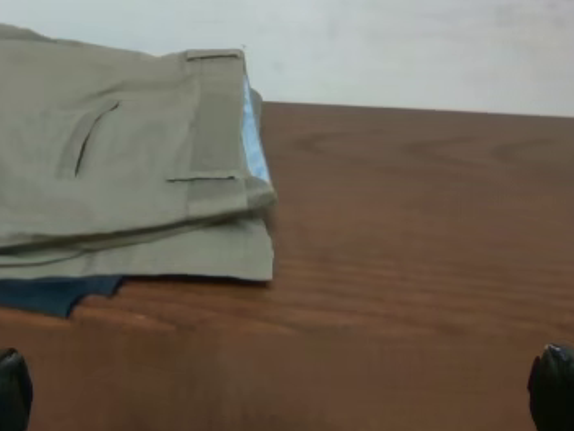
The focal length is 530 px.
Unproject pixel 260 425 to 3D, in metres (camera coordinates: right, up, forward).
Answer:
(-0.014, -0.105, 0.272)

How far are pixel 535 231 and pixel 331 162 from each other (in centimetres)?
18.6

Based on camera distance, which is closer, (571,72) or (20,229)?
(20,229)

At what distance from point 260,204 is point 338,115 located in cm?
27.3

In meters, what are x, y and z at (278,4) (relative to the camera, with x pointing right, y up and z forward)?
(-0.010, 0.224, 0.549)

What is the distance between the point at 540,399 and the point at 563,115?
0.627 metres

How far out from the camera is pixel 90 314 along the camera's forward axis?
324 millimetres

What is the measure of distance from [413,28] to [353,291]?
0.341 metres

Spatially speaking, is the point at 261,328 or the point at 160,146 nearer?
the point at 261,328

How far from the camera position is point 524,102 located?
61.9cm

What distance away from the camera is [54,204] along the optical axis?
0.328 m

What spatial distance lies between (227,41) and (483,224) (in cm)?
32.8

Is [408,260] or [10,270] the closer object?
[10,270]

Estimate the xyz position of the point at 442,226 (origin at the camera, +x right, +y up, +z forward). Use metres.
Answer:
(0.125, -0.008, 0.429)

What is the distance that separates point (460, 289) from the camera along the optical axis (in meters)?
0.367

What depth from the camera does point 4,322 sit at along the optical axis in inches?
12.37

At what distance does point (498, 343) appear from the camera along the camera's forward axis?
0.329 m

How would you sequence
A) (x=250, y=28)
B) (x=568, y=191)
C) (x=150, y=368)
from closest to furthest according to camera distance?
1. (x=150, y=368)
2. (x=568, y=191)
3. (x=250, y=28)

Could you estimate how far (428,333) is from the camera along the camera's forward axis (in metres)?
0.332

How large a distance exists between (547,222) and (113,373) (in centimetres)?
35.6

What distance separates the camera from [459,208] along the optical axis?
45.1 cm

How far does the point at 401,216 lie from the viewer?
1.428ft

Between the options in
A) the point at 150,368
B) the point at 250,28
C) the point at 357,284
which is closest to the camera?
the point at 150,368
